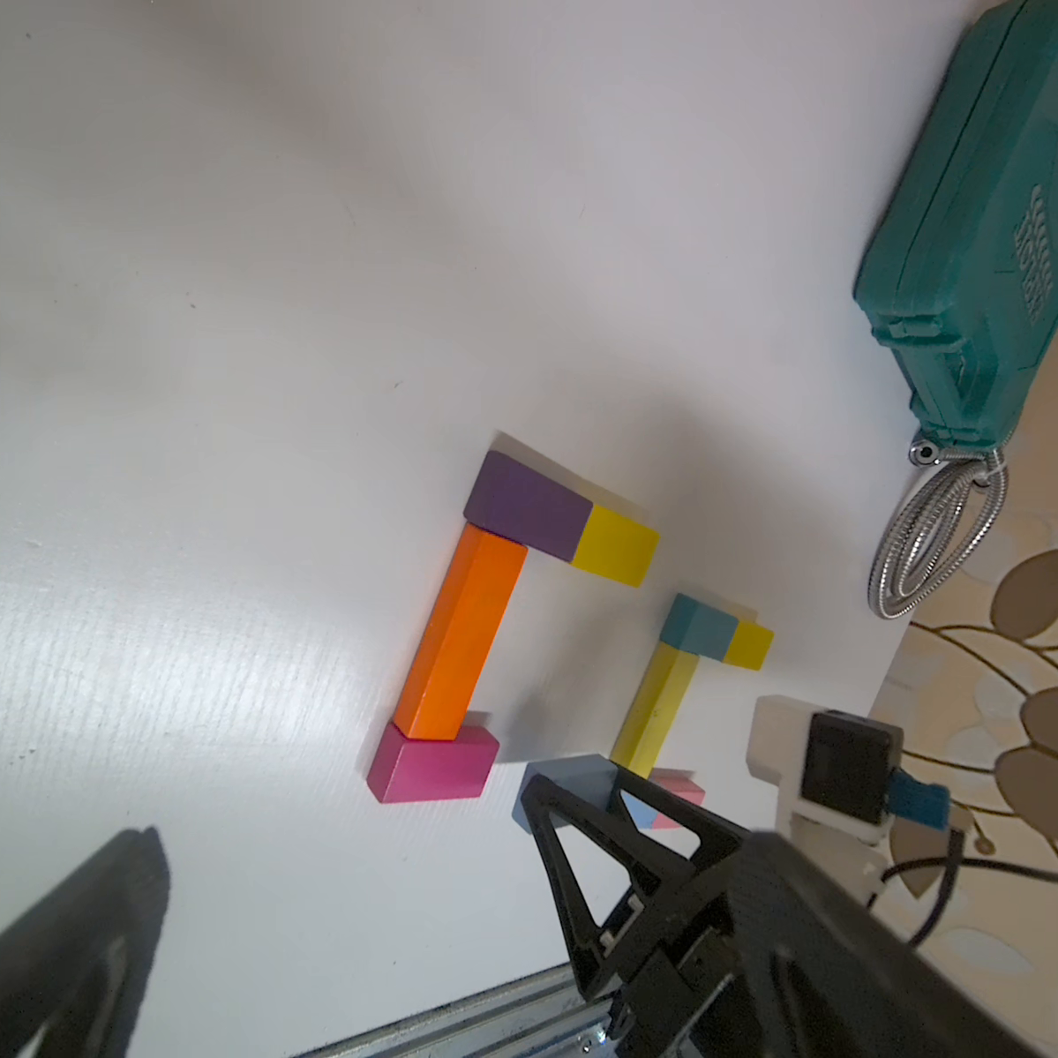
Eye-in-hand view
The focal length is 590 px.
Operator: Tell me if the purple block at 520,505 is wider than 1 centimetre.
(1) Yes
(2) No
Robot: (1)
